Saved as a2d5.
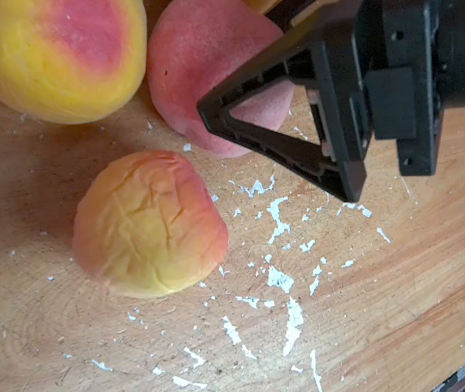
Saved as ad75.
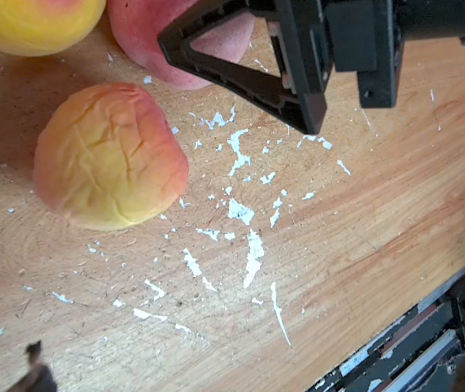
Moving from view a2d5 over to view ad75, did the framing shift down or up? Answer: down
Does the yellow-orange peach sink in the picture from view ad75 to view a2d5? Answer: yes
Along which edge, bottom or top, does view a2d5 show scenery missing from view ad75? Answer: top
